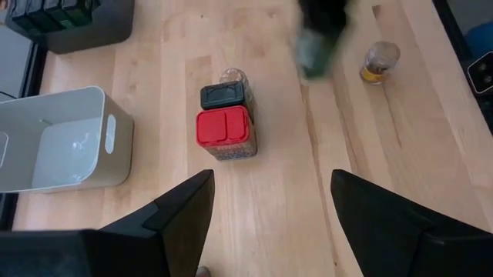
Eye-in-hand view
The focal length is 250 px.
Input: Which way should the camera pan to push the white bin at pixel <58, 156> further from the centre of the view, left or right?
Output: right
Input: A person stands in front of the camera, facing it. Which of their hands, right or left, is nearer to the white bin at pixel <58, 156>?
Output: right
